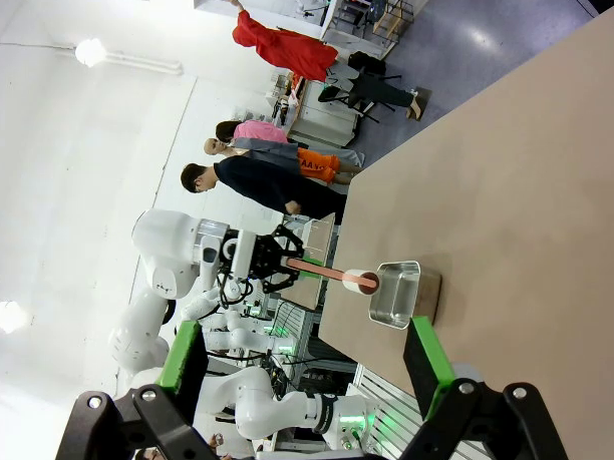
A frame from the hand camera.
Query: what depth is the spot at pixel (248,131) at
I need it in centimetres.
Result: Approximately 335.5 centimetres
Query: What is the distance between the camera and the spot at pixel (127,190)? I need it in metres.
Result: Approximately 4.902 metres
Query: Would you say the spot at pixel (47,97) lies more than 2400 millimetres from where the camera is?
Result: Yes
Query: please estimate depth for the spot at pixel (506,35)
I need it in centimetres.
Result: Approximately 175.4 centimetres
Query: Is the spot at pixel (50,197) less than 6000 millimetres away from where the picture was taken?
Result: Yes
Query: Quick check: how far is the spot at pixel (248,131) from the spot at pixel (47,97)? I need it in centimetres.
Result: Approximately 393.2 centimetres
